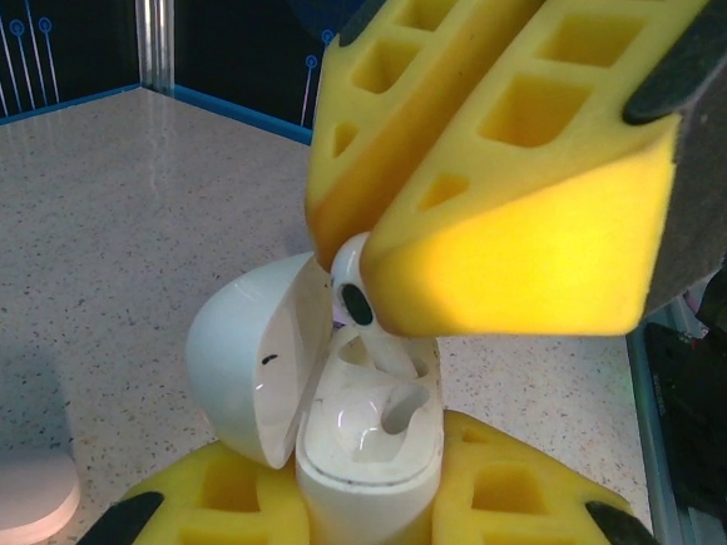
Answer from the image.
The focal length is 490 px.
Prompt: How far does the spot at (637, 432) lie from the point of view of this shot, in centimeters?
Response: Around 36.6 centimeters.

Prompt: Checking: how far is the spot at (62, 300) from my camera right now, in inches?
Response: It's about 14.0 inches away.

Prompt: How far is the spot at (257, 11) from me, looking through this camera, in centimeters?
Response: The spot at (257, 11) sits about 68.1 centimeters away.

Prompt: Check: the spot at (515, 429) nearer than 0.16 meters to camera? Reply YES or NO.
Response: NO.

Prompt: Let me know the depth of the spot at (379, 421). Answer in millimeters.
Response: Depth: 70 millimeters.

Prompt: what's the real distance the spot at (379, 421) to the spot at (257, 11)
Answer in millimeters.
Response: ~741 millimeters

